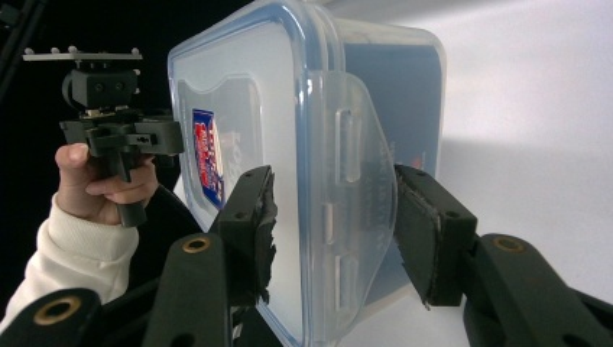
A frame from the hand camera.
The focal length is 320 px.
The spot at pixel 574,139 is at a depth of 12.8 cm.
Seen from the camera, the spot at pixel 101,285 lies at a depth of 33.7 cm.
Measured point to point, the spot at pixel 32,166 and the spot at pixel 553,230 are 124.0 cm apart.
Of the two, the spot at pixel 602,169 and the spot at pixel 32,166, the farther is the spot at pixel 32,166.
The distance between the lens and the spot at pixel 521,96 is 15.0 cm.
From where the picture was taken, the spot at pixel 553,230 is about 12.3 cm away.
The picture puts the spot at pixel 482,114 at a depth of 16.2 cm.
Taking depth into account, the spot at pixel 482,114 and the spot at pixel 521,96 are 1.8 cm apart.
